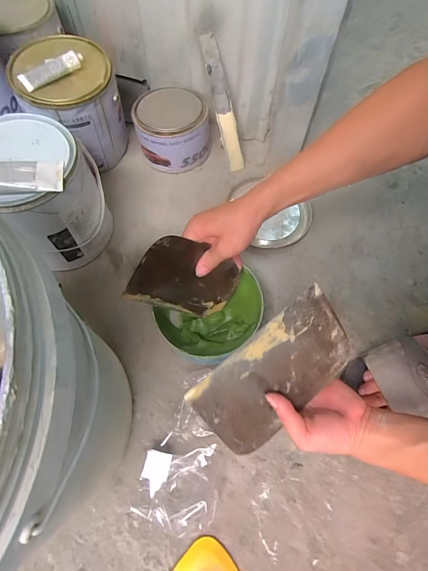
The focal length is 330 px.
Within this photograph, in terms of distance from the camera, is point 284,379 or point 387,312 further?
point 387,312

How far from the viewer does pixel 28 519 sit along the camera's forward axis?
0.536ft

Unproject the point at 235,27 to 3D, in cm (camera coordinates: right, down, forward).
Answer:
(3.5, -40.6, 51.0)

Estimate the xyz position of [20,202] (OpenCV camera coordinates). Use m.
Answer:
(-0.237, -0.102, 0.410)

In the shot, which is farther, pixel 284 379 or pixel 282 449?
pixel 282 449

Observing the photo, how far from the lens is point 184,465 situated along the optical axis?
0.442m

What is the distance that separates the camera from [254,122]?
2.065 feet

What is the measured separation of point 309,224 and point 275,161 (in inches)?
5.99

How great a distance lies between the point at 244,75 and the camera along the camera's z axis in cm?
56.6

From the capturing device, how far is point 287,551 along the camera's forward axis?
16.32 inches

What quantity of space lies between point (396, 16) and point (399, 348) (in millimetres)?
920

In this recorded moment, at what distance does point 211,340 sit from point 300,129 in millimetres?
400

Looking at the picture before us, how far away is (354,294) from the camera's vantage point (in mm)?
540

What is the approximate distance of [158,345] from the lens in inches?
20.14

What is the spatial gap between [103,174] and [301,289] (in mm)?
429

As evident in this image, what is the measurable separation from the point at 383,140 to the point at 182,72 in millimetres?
466

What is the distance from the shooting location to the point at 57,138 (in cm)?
44.6

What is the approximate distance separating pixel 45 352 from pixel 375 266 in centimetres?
53.3

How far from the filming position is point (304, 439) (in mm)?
352

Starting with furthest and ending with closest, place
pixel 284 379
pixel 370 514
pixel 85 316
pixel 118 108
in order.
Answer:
pixel 118 108 → pixel 85 316 → pixel 370 514 → pixel 284 379

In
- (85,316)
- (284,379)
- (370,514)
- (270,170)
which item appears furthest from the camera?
(270,170)

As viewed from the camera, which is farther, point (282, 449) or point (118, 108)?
point (118, 108)

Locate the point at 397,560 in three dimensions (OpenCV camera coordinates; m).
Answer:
(0.225, 0.335, 0.408)
